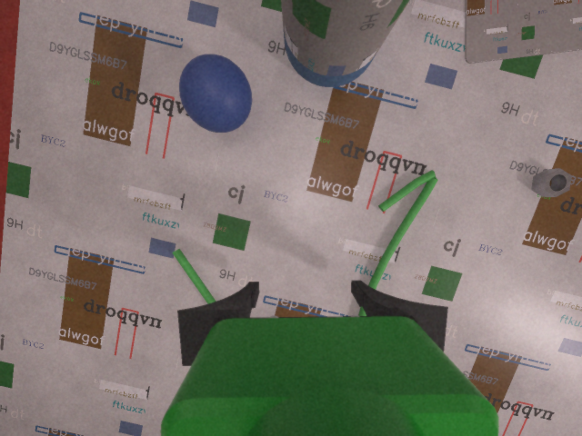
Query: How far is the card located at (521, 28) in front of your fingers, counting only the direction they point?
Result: 0.012 meters
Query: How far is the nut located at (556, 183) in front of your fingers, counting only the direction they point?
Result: 0.008 meters
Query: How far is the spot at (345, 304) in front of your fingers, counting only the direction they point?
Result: 0.014 meters
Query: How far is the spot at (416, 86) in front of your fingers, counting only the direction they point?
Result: 0.014 meters
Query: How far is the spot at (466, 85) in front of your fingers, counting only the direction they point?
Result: 0.013 meters
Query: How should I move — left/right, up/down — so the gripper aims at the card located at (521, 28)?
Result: 0.135 meters to the right; 0.164 meters up
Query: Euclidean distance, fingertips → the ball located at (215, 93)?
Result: 0.125 meters
